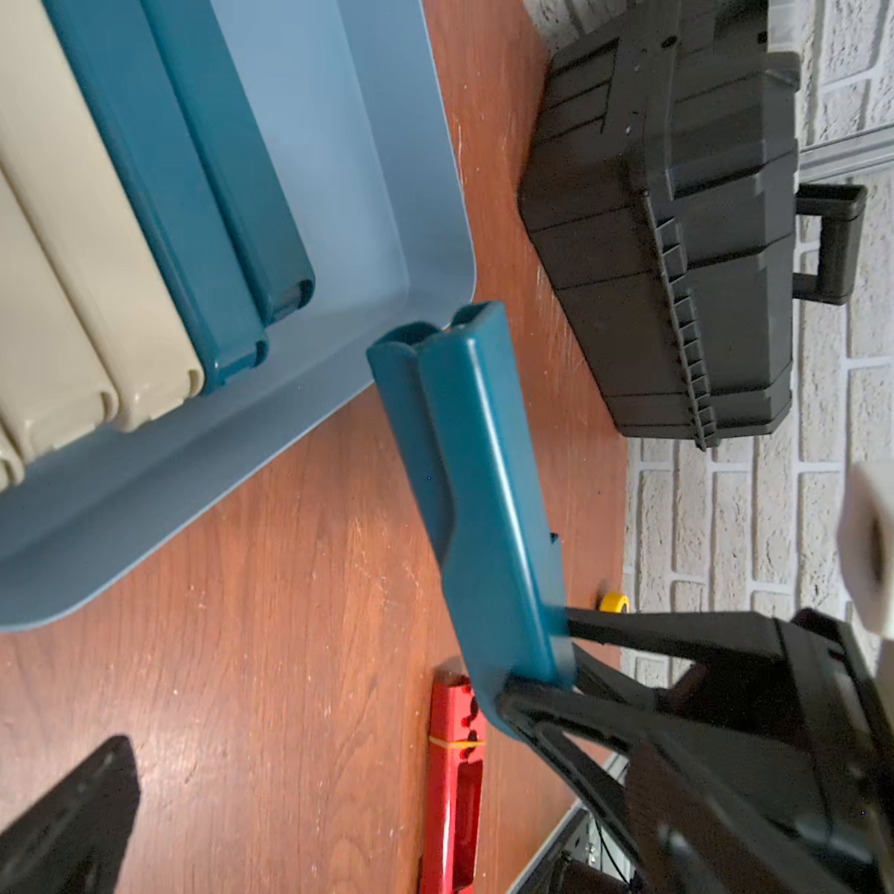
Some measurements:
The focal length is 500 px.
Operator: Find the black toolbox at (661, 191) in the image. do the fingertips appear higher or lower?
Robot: lower
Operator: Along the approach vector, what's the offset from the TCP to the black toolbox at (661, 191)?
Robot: 34.2 cm
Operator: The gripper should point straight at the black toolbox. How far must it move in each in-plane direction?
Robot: 19.6 cm to the right / 8.7 cm up
